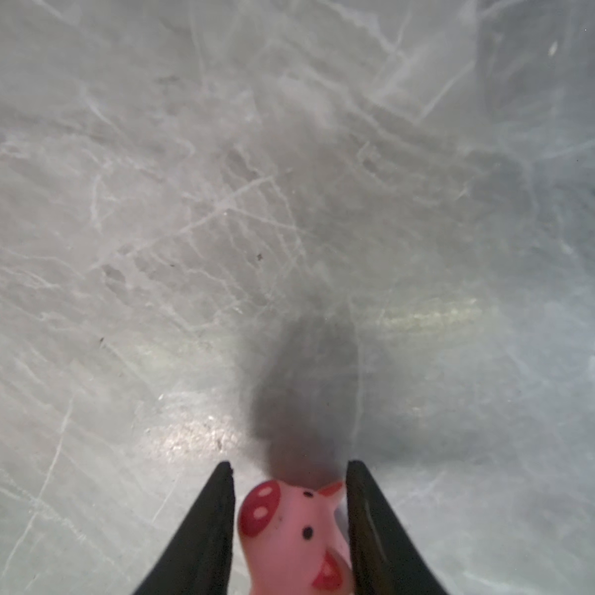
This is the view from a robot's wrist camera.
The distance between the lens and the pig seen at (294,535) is 87 millimeters.
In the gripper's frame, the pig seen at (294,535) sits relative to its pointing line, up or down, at 4 millimeters down.
